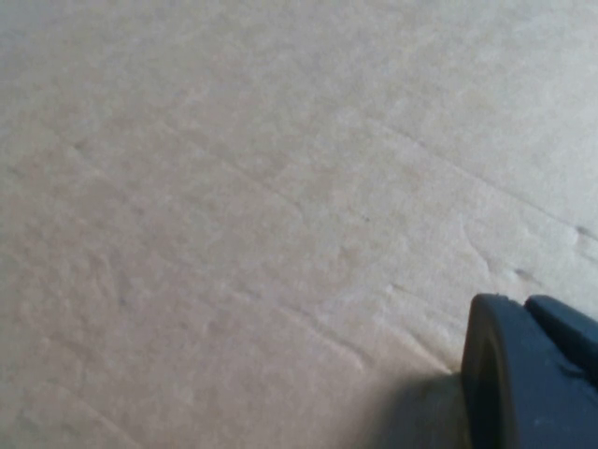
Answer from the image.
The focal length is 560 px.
Relative to the camera, the surface at [511, 158] sits at a depth of 205 millimeters.
Judging by eye, the surface at [430, 71] is 230 millimeters from the camera.
From the lens, the surface at [99, 48] is about 209 millimeters away.
Of the surface at [527, 373] and the surface at [424, 242], the more remote from the camera is the surface at [424, 242].
The estimated depth of the surface at [182, 204] from the camera is 171 millimeters.
